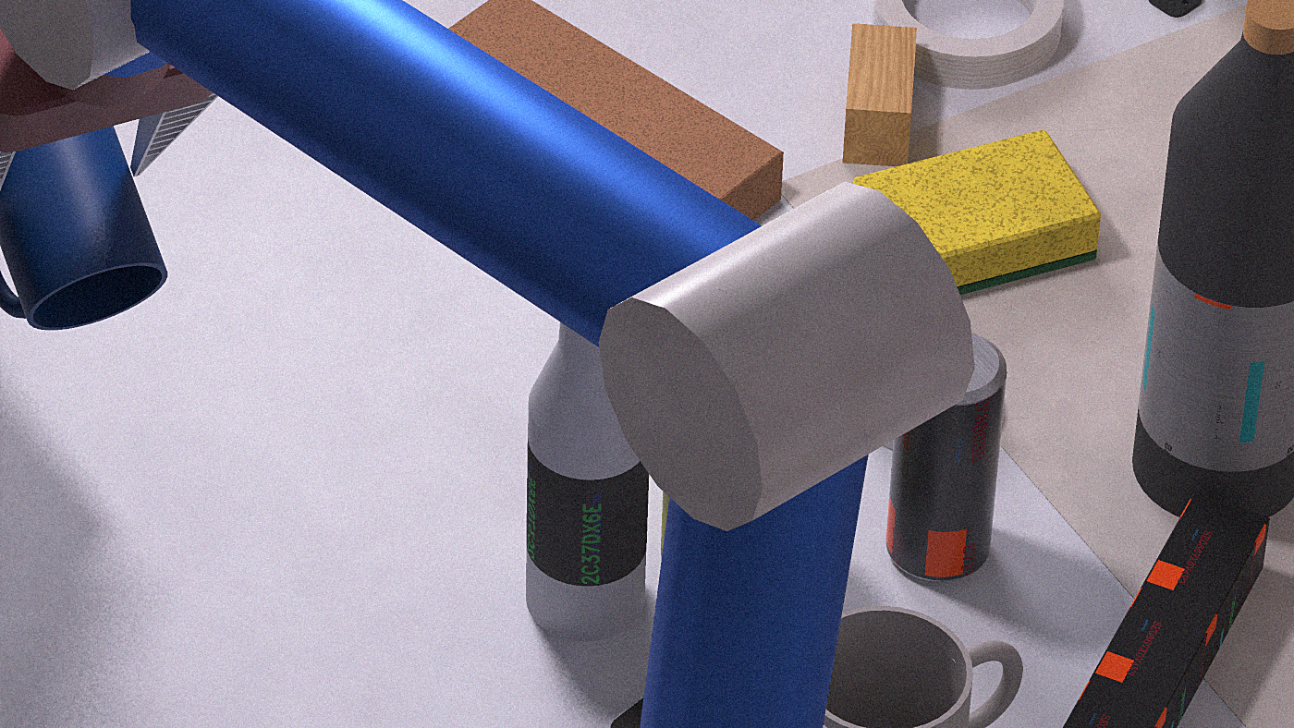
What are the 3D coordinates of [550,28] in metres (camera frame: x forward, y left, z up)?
(3.159, 0.053, 0.184)

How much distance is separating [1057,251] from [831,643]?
65.8cm

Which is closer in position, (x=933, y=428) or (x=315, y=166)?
(x=933, y=428)

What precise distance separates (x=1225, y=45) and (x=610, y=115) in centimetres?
36.1

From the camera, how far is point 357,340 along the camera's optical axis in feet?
9.945

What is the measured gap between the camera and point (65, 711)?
2839mm

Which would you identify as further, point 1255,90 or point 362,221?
point 362,221

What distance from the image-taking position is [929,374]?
7.631 ft

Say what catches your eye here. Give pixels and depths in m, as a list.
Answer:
- mug [912,673]: 2.810 m
- sponge [997,209]: 3.065 m

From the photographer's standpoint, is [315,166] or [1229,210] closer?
[1229,210]

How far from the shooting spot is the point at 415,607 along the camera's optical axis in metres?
2.895

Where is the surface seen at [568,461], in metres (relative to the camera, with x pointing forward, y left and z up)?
(2.794, 0.038, -0.047)

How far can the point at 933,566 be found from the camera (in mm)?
2903

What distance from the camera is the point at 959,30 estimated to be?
322.0 cm

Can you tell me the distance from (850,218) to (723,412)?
0.335 ft

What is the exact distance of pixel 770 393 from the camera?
2280 millimetres

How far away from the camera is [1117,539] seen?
9.644ft

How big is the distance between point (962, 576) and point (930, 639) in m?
0.129
